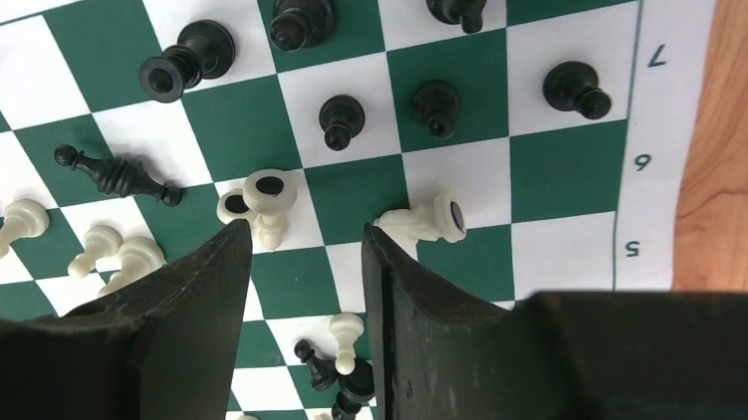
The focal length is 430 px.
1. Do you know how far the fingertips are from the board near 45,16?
11.4 centimeters
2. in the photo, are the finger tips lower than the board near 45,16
yes
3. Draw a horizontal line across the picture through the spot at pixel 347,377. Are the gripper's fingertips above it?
yes
